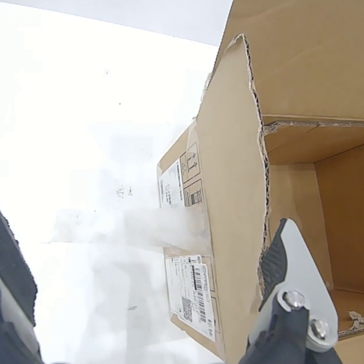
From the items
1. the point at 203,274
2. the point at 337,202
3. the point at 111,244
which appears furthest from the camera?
the point at 337,202

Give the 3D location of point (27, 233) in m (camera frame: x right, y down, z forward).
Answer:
(-0.205, 0.067, 0.336)

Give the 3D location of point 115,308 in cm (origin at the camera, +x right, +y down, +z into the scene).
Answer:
(-9.1, 17.5, 35.5)

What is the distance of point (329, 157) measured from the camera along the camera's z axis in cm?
49.9

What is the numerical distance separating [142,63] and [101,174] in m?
0.197

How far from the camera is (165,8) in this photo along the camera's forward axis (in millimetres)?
1260

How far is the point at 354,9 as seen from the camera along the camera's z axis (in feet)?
0.818

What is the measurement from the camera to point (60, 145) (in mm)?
379

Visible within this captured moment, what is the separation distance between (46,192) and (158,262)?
187 mm

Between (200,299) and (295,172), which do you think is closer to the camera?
(200,299)

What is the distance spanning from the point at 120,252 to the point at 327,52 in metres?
0.325

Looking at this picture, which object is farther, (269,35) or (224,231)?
(269,35)

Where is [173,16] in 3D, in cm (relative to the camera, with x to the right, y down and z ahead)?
(-3.9, -73.4, 126.8)

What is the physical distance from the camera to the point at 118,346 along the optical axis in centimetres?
34.5

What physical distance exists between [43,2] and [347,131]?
1.208m

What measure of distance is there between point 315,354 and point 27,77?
0.451 m

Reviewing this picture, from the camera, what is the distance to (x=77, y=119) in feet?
1.299

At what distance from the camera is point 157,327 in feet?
1.213

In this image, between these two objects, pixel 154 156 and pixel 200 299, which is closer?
pixel 200 299

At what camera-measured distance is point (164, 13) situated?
1.254 metres

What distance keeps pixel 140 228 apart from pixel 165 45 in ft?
1.014

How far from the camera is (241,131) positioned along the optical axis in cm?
17.3

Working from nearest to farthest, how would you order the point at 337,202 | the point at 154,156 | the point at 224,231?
the point at 224,231 → the point at 154,156 → the point at 337,202
